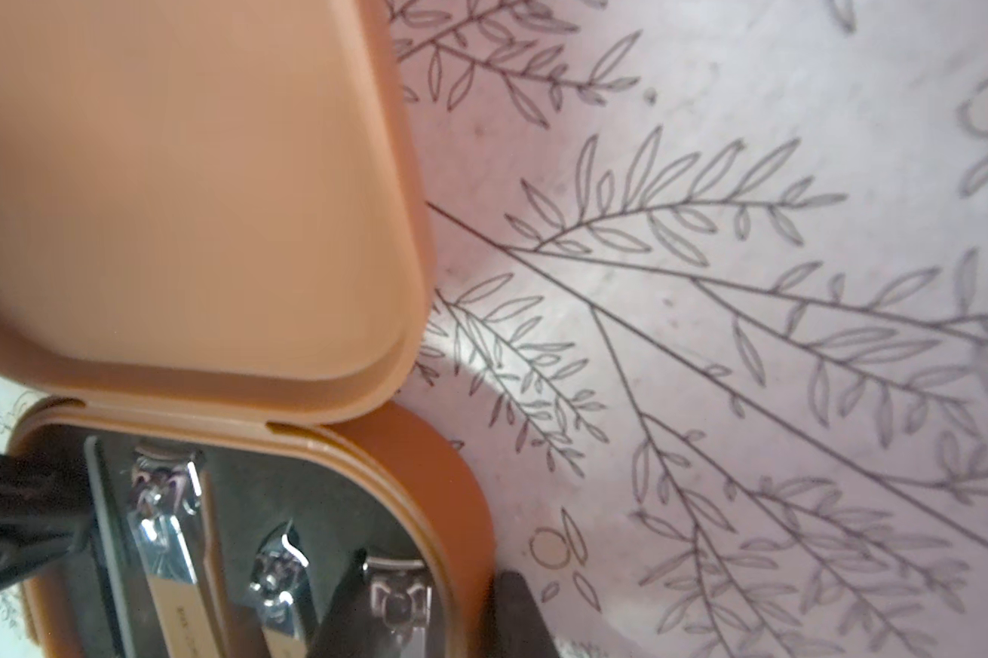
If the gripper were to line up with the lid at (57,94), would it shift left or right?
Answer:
Easy: left.
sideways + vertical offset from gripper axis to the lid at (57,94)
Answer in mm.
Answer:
Go 52 mm left and 83 mm up.
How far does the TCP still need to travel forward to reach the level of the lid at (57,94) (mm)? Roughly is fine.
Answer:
13 mm along the approach axis.
